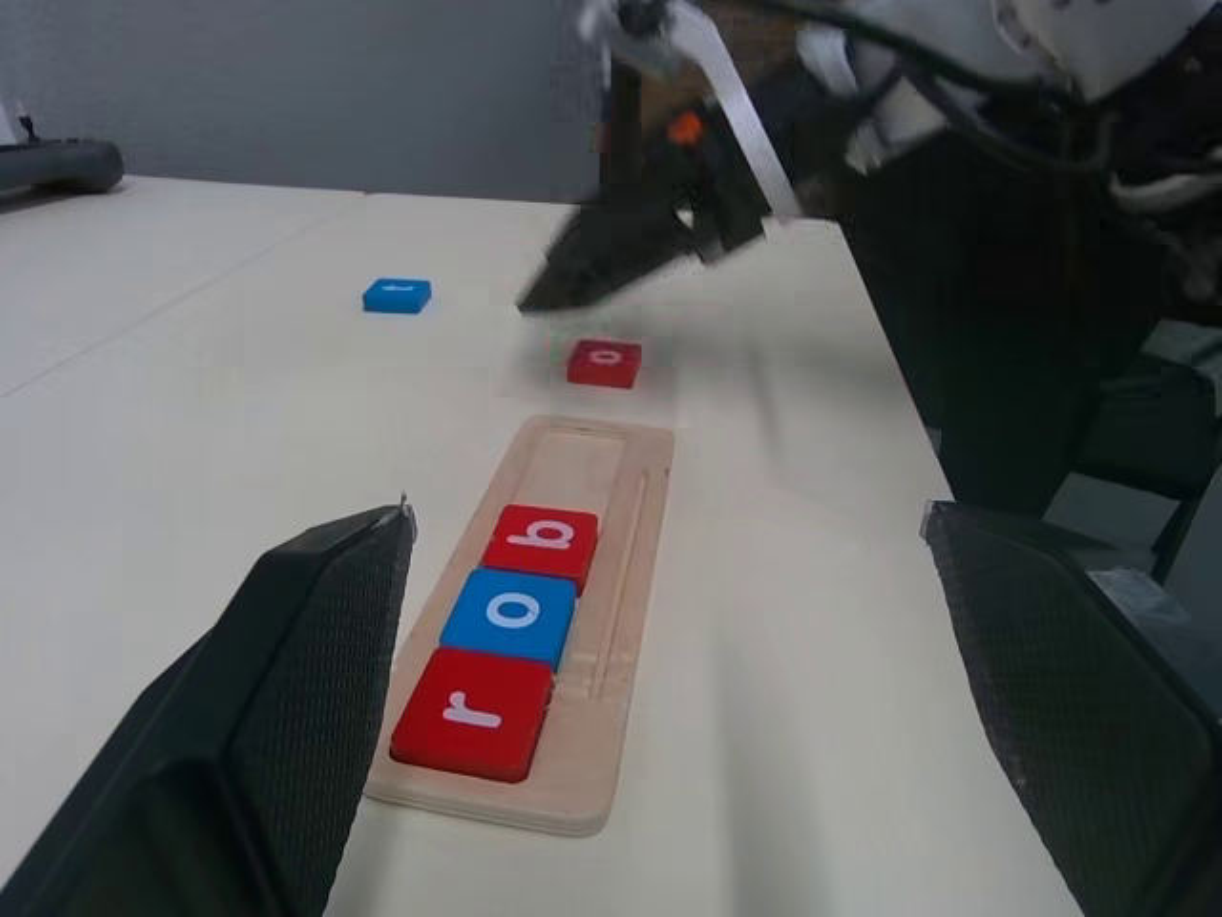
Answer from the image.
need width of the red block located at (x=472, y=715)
0.030 meters
